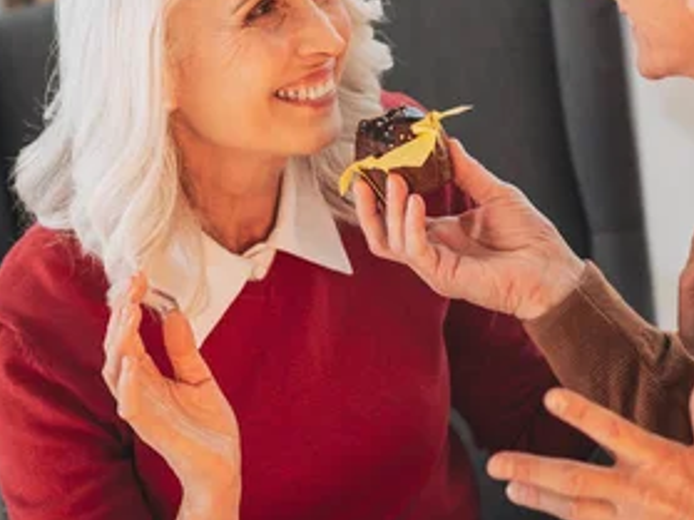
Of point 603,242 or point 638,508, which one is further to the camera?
point 603,242

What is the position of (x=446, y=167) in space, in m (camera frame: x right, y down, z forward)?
(0.09, -0.08, 1.69)

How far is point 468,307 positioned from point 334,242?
17 cm

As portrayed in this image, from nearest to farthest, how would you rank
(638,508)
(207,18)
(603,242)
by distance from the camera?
(638,508) → (207,18) → (603,242)

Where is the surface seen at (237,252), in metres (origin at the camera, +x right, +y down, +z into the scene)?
(-0.10, -0.01, 1.80)

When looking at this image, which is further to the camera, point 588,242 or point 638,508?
point 588,242

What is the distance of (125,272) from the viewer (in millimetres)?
1693

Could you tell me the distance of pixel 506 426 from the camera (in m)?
1.96

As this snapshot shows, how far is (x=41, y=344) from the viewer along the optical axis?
1692 mm

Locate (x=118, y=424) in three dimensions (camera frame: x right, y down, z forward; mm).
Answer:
(-199, 143, 1712)

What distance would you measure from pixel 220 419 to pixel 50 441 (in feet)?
0.62

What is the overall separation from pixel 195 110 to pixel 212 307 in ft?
0.60

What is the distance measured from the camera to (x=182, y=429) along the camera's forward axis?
5.00 ft

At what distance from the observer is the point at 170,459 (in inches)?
60.9

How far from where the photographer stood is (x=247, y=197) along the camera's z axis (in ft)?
5.89

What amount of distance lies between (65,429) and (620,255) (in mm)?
790

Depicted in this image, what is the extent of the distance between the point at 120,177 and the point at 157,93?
8cm

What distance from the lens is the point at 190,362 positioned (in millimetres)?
1552

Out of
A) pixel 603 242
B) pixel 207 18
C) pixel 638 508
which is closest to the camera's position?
pixel 638 508

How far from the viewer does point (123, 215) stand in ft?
5.52

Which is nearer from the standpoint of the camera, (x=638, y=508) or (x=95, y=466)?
(x=638, y=508)

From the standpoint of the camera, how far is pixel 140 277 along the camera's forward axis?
153 centimetres

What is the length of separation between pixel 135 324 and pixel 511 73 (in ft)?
2.85
